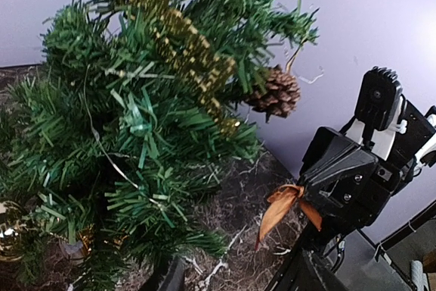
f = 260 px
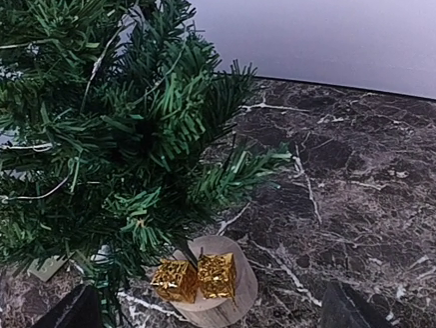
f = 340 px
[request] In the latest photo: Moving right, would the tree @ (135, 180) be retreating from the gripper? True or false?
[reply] False.
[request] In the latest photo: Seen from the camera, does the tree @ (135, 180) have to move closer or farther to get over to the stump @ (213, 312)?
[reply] Farther.
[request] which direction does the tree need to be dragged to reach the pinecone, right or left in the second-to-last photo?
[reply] Right.
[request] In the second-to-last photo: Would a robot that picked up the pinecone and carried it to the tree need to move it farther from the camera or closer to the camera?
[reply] Closer.
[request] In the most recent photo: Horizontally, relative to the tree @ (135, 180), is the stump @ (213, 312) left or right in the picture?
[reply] Right.
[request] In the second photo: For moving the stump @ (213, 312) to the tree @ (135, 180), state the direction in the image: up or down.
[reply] Up.
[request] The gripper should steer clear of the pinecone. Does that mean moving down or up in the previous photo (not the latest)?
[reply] Down.
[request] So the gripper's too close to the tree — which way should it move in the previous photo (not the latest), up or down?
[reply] Down.
